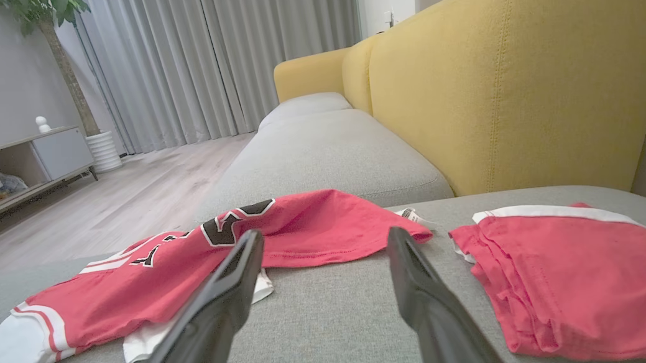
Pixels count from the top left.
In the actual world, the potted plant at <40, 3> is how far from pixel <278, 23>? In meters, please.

~2.093 meters

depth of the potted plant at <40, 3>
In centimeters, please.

~263.4 centimeters

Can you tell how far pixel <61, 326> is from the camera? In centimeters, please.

~27.4 centimeters

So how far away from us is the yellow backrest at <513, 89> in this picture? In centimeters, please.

~50.0 centimeters

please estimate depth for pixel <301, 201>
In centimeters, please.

~34.5 centimeters

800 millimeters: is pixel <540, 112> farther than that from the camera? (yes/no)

no

